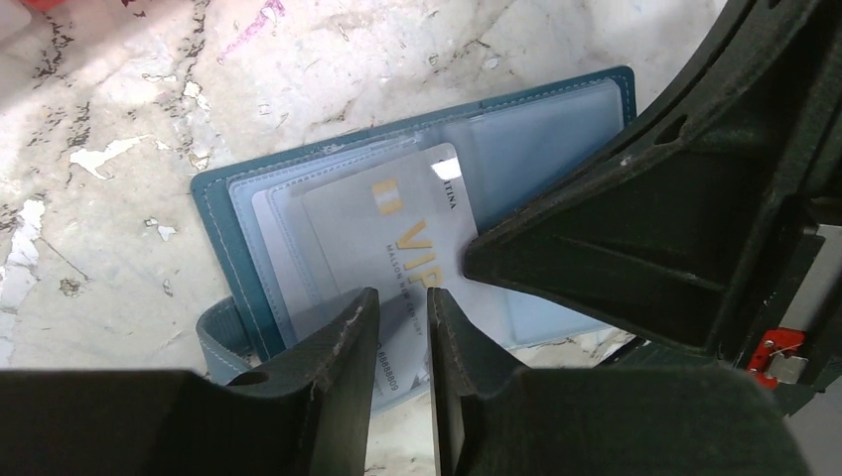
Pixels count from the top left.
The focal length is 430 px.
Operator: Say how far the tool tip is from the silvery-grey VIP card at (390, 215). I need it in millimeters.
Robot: 29
